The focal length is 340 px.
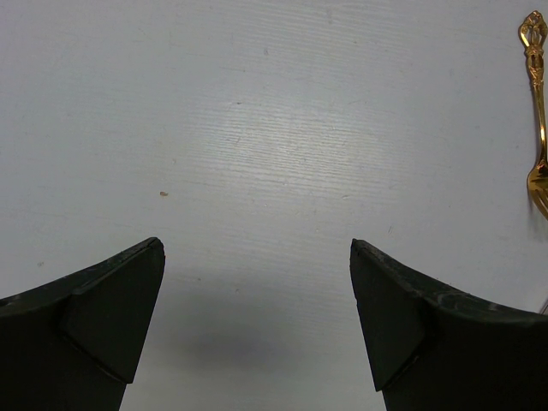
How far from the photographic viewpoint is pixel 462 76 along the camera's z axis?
0.299 metres

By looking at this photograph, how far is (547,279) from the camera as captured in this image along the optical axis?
298 millimetres

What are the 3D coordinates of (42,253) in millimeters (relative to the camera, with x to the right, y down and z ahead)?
(-193, 38, 285)

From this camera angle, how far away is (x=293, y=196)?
0.959 feet

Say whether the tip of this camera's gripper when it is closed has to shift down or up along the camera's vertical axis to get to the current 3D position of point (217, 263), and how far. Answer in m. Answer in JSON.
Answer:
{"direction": "down", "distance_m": 0.030}

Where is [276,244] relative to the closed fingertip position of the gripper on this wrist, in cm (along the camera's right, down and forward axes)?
(1.3, 1.4, 14.2)

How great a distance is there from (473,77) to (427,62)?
4.4 cm

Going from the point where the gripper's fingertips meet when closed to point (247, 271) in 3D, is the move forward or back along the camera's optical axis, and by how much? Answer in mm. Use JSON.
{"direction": "forward", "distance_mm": 141}

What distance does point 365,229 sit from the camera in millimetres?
294

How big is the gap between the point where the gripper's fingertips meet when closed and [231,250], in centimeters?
14.4

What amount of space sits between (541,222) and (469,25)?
189mm

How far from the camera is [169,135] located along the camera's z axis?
0.290 metres

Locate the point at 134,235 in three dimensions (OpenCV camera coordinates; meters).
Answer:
(-0.115, 0.023, 0.288)

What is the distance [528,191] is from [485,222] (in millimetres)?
48

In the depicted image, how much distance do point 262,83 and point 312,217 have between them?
0.124m

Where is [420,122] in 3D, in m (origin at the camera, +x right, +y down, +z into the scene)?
(0.136, -0.076, 0.297)

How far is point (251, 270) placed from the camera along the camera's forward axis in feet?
0.953

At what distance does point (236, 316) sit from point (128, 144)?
0.576 feet

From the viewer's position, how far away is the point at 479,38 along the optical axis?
30.0 centimetres

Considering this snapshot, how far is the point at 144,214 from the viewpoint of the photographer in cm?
28.8

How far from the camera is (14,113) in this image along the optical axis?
0.286 metres

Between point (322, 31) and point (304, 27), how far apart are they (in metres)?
0.016
